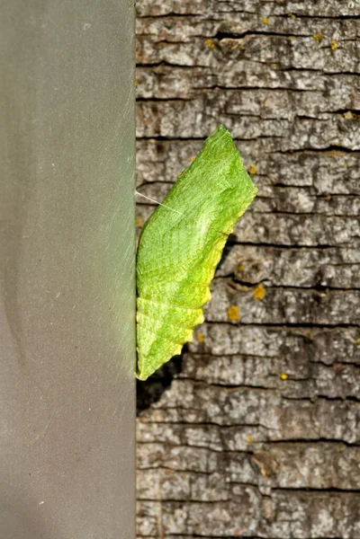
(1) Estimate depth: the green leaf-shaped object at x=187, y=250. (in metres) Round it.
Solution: approx. 0.11 metres
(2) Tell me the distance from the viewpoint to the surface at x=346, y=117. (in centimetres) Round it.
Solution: approx. 12 centimetres
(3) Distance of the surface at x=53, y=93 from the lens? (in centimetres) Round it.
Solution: approx. 9 centimetres
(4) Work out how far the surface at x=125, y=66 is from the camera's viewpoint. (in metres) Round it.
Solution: approx. 0.10 metres
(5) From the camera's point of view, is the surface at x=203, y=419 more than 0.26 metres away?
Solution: no
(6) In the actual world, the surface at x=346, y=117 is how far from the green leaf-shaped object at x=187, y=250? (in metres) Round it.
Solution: approx. 0.03 metres
